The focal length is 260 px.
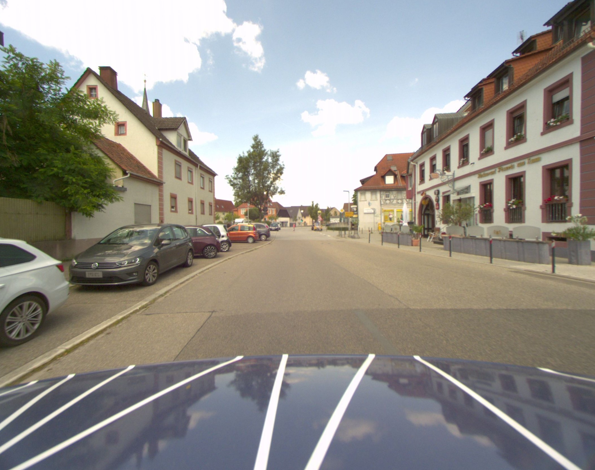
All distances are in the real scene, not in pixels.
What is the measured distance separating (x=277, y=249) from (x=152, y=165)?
1008cm

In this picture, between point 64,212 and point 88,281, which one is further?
point 64,212

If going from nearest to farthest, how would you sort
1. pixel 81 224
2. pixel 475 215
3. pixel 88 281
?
1. pixel 88 281
2. pixel 81 224
3. pixel 475 215

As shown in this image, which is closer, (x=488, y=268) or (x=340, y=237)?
(x=488, y=268)

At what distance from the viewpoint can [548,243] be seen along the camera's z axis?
945 centimetres

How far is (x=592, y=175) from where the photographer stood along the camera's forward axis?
9.58 meters

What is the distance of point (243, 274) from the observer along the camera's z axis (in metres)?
8.34

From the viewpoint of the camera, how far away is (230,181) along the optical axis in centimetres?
2426

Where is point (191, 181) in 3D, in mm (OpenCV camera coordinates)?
(-9636, -4864, 22531)

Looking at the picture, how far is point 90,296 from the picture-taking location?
590cm

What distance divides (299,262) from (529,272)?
7.57 metres

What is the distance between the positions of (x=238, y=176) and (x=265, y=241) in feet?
24.0

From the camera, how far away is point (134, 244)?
7.82 m

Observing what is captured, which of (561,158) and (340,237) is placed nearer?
(561,158)

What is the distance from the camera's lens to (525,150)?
1240 centimetres

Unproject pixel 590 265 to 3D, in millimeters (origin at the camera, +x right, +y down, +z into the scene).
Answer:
(9726, 985, 9070)

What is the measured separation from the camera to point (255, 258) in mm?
12093

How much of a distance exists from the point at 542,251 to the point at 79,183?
1704cm

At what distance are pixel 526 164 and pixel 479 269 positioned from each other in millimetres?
7265

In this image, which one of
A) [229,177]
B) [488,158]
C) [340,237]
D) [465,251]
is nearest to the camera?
[465,251]

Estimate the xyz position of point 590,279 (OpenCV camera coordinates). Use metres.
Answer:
(7.88, 1.20, 7.34)

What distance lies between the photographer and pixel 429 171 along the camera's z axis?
901 inches

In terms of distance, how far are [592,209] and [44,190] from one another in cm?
1989
